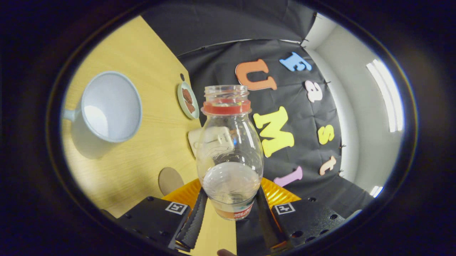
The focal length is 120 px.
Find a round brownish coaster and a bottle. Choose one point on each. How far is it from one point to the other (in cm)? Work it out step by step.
Round brownish coaster: at (170, 179), depth ≈ 24.0 cm
Bottle: at (230, 161), depth ≈ 8.6 cm
Offset in the image plane ≈ 18.6 cm
Depth offset = 24.0 − 8.6 = 15.4 cm
Distance = √(offset in the image plane² + depth offset²) = √(18.6² + 15.4²) = 24.1 cm
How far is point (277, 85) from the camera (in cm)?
82.5
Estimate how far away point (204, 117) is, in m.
0.709
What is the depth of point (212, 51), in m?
0.761
